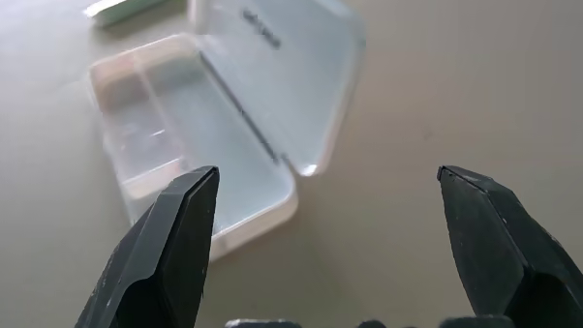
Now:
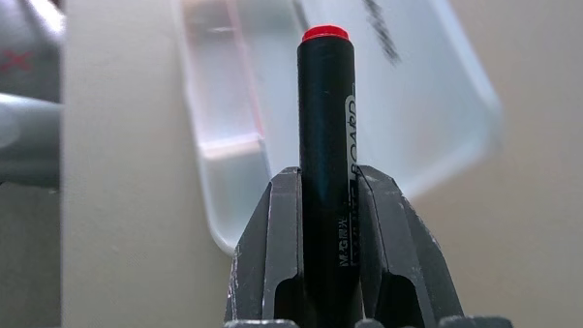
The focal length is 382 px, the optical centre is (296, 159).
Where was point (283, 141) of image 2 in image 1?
[205, 158]
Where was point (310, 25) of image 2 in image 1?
[215, 67]
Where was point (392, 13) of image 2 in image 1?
[265, 11]
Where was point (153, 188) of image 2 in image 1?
[77, 236]
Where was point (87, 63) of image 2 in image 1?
[5, 150]
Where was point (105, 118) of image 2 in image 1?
[24, 189]
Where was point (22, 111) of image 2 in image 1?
out of view
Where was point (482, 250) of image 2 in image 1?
[427, 197]
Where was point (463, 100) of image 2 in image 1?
[329, 31]
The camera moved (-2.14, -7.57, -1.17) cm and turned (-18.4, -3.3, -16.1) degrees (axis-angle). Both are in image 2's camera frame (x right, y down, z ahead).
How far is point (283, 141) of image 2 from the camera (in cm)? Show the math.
In image 1: (205, 158)
Lens distortion: small
Corrected for the turn = (205, 158) rotated by (18.4, 3.3, 16.1) degrees = (245, 9)
Disparity in y = 9 - 141 = -132 px
Pixels from centre = 9 - 159 = -150 px
Depth = (focal length * move down - pixels from centre * move ahead) / disparity = (382 * (-7.57) - (-150) * (-1.17)) / (-132) = (-2891.74 - 175.5) / (-132) = -3067.24 / (-132) = 23.2 cm
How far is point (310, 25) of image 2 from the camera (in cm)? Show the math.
In image 1: (215, 67)
Lens distortion: small
Corrected for the turn = (215, 67) rotated by (18.4, 3.3, 16.1) degrees = (279, -96)
Disparity in y = -96 - 25 = -121 px
Pixels from centre = -96 - 159 = -255 px
Depth = (focal length * move down - pixels from centre * move ahead) / disparity = (382 * (-7.57) - (-255) * (-1.17)) / (-121) = (-2891.74 - 298.35) / (-121) = -3190.09 / (-121) = 26.4 cm
